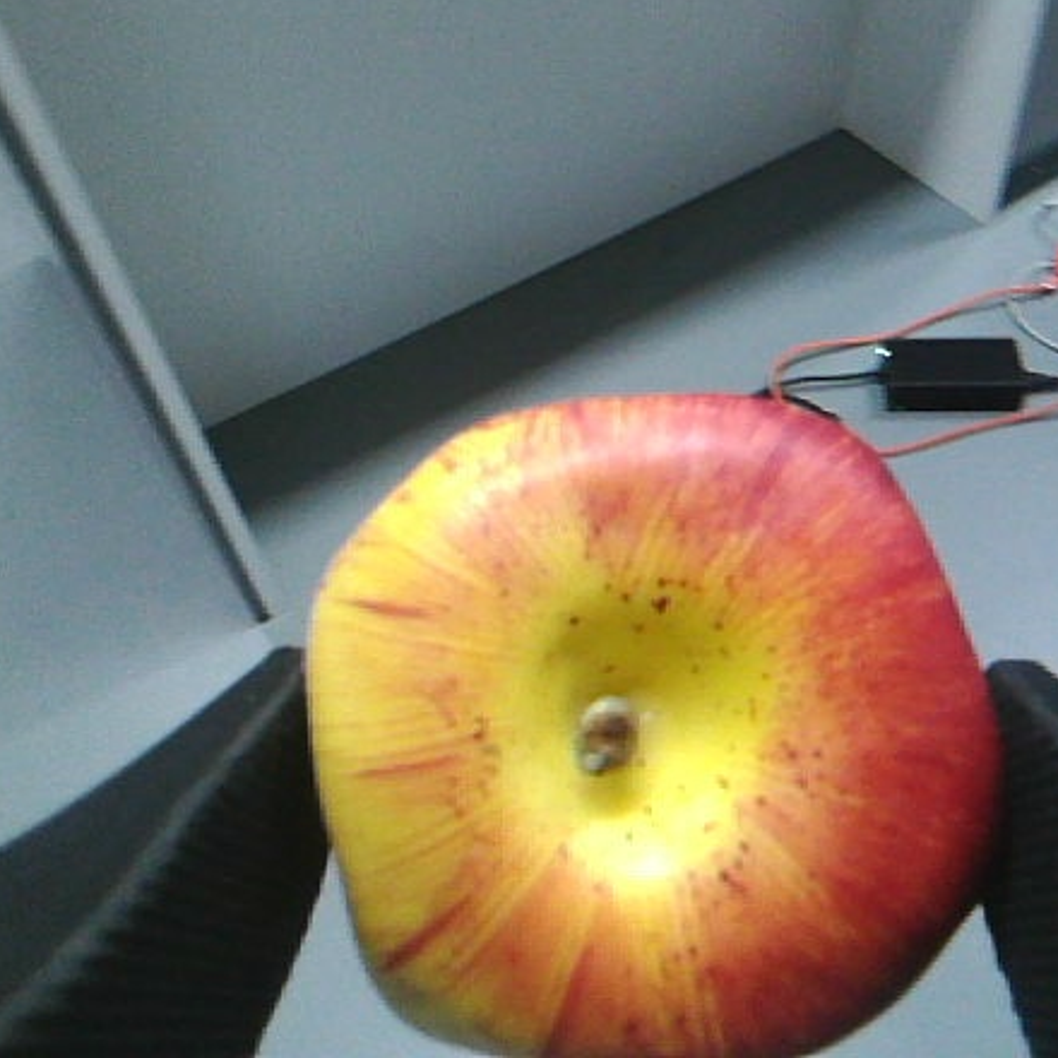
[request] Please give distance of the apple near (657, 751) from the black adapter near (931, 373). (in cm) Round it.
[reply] 143 cm
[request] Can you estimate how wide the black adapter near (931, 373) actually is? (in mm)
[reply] 97 mm
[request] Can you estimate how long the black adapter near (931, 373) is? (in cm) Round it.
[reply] 20 cm
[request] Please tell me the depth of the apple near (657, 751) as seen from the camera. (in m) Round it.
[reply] 0.10 m
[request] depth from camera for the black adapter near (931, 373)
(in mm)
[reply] 1491 mm
